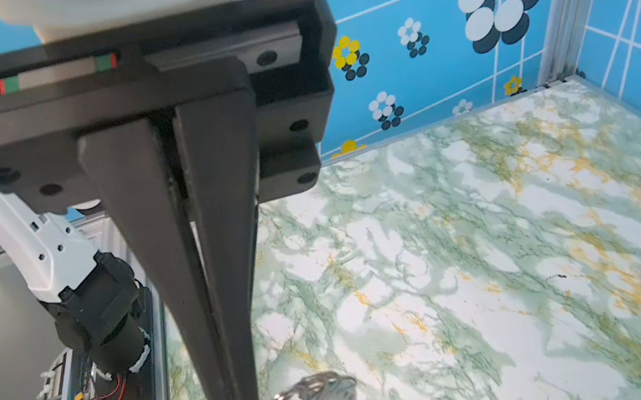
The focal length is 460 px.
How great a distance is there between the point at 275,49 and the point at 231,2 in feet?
0.055

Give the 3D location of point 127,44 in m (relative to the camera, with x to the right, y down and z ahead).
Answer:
(-0.052, -0.039, 0.122)

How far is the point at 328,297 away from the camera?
56.2cm

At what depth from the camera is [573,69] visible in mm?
873

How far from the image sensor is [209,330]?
4.40 inches

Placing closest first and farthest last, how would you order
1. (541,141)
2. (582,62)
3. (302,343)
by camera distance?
(302,343), (541,141), (582,62)

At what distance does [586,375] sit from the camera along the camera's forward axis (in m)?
0.455

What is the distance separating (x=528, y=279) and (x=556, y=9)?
0.486 metres

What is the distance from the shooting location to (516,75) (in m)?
0.888

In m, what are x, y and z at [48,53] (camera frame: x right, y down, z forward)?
(-0.071, -0.036, 0.116)

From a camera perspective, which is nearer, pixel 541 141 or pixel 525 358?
pixel 525 358

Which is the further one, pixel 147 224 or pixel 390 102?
pixel 390 102

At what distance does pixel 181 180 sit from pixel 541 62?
0.895 m

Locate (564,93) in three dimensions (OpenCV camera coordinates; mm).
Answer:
(371, -149, 804)

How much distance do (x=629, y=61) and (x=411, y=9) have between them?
0.323 m

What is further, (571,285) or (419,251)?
(419,251)

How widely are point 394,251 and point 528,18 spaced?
46.8 centimetres

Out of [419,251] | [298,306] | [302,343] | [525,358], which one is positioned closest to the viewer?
[525,358]

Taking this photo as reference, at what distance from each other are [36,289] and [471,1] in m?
0.720

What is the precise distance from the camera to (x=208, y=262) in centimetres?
11.3

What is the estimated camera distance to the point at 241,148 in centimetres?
11.9

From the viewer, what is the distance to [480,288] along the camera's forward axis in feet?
1.791

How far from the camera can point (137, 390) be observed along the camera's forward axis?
483mm
